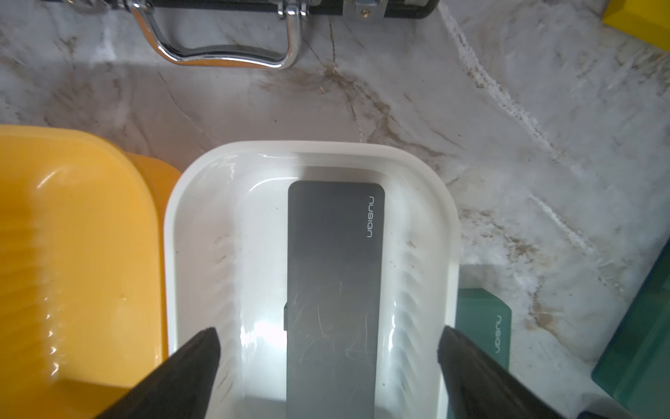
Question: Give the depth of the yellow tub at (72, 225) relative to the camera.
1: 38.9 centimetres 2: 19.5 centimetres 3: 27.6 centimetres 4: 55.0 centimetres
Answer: 2: 19.5 centimetres

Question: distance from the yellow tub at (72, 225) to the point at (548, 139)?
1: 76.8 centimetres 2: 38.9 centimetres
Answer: 2: 38.9 centimetres

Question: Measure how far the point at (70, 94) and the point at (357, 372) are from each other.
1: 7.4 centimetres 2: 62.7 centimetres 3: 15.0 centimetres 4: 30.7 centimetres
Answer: 4: 30.7 centimetres

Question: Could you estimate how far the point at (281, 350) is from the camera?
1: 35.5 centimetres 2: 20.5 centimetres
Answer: 2: 20.5 centimetres

